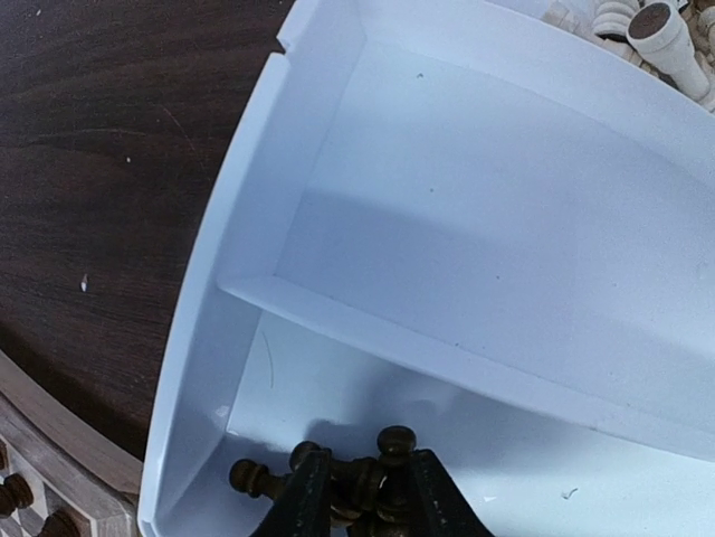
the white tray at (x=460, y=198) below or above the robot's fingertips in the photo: above
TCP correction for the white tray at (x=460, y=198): right by 25 millimetres, then up by 63 millimetres
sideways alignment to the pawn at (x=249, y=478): left by 37 millimetres
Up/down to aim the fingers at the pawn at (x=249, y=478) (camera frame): down
